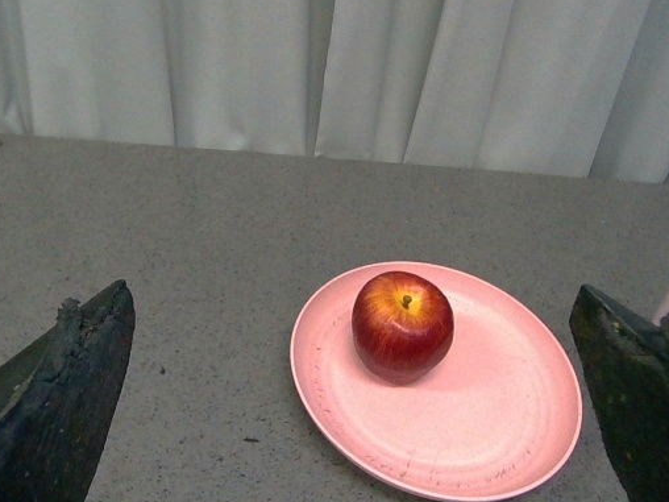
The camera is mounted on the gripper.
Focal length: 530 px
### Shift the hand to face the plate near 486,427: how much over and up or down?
131 millimeters right and 276 millimeters down

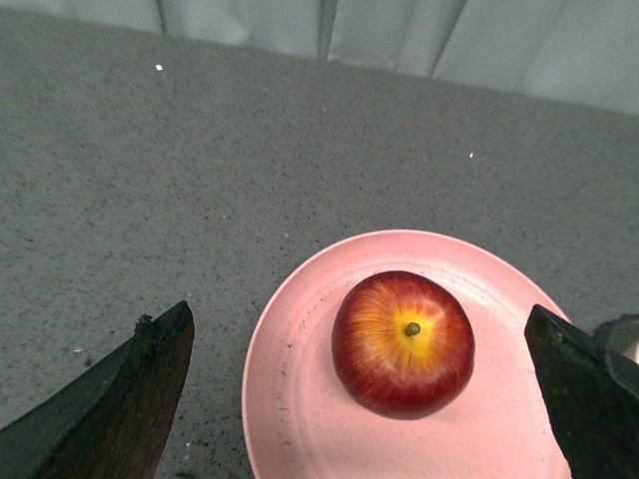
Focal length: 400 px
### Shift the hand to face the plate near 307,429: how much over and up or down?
17 millimeters left and 145 millimeters down

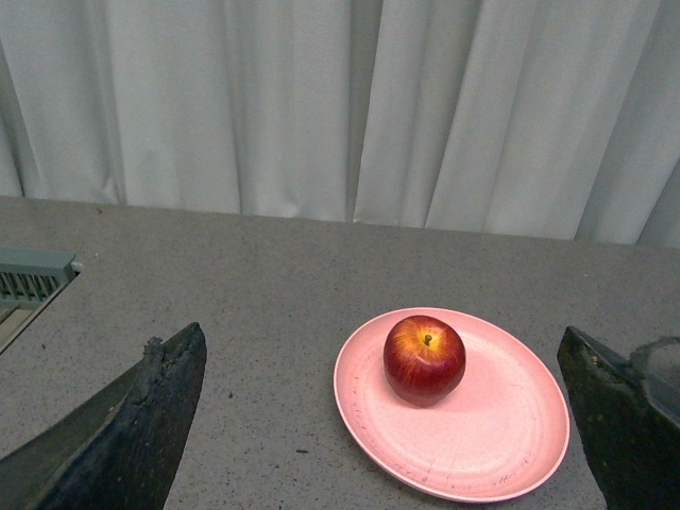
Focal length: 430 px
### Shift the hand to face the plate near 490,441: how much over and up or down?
131 millimeters right and 275 millimeters down

